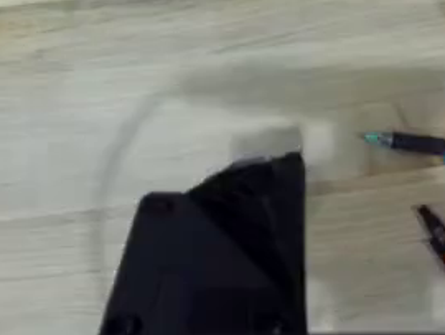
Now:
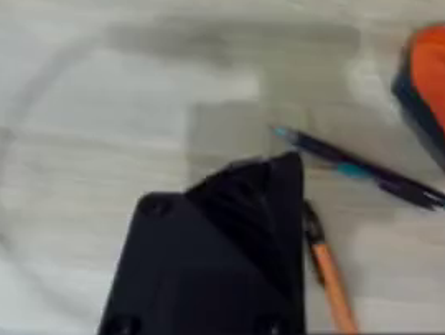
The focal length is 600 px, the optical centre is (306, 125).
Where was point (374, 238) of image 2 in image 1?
out of view
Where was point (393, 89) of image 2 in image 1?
out of view
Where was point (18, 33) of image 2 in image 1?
[78, 109]
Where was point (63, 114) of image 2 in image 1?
[143, 180]
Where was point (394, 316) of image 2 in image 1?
out of view
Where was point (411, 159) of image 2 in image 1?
out of view
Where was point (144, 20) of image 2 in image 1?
[198, 60]
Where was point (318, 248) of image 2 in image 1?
out of view
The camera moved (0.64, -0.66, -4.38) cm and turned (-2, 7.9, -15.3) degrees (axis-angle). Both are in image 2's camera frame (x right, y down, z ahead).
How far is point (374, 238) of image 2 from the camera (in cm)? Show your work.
Match in image 1: out of view, so can't triangulate
Depth by eye ≈ 44.9 cm
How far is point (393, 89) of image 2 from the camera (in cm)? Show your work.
Match in image 1: out of view, so can't triangulate
Depth by eye ≈ 44.5 cm
